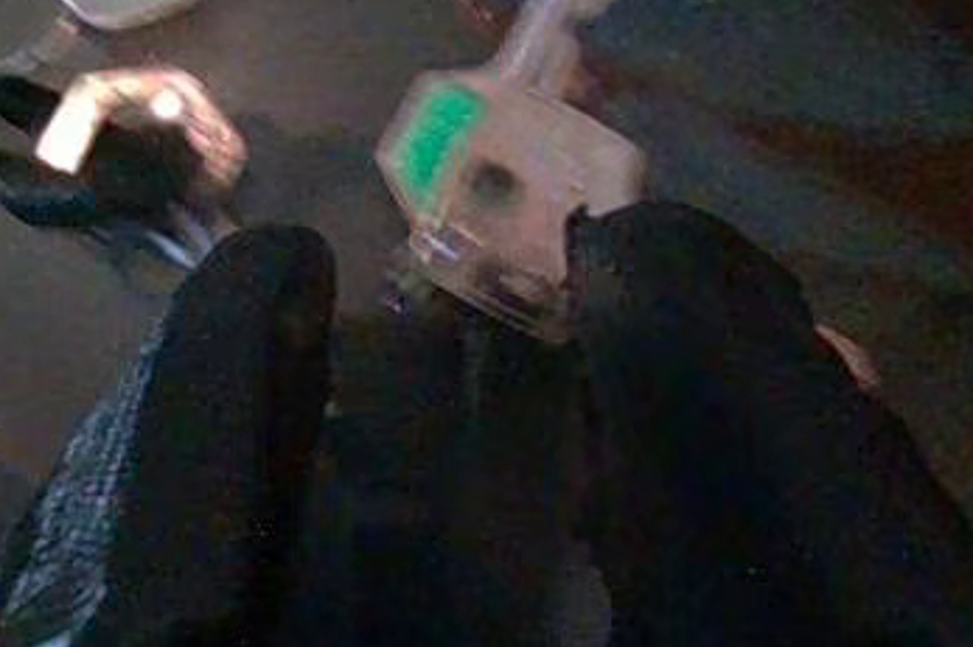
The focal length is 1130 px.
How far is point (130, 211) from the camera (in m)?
0.126
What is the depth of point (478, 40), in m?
0.138
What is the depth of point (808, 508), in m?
0.064
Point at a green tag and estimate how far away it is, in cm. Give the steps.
Location: (450, 119)
Edges: (408, 186), (463, 89)
Size in pixels = sqrt((463 - 408)^2 + (186 - 89)^2) = 112 px
Real size ≈ 1.3 cm
Depth = focal length * real size / size in pixels = 1130 * 1.3 / 112 = 13.1 cm
